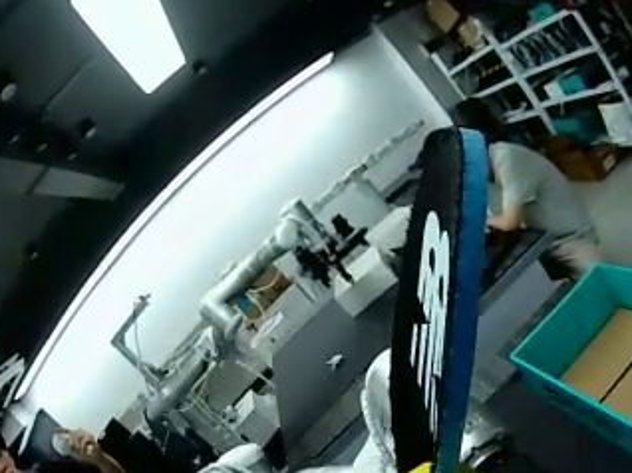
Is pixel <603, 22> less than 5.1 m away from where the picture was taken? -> Yes.
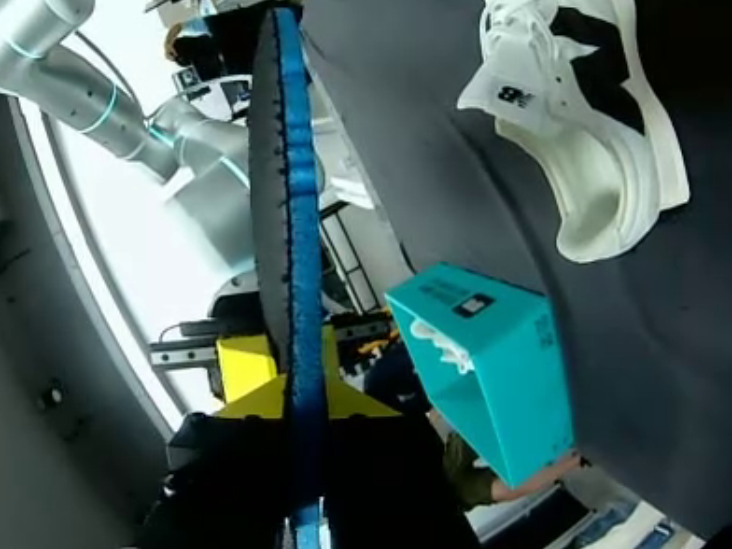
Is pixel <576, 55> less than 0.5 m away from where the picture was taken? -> Yes.
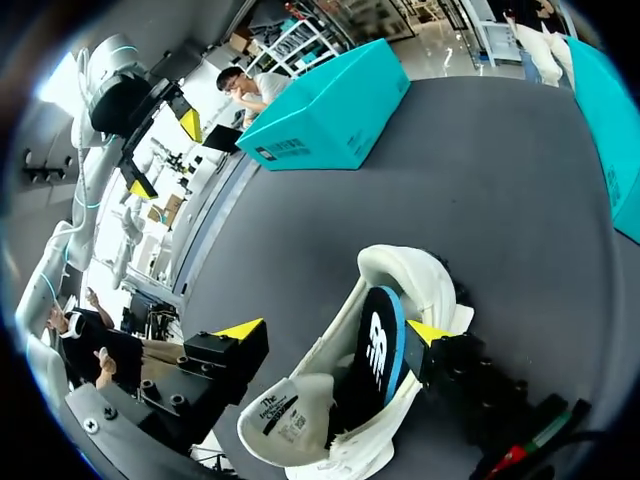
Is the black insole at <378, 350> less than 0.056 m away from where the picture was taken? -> No.
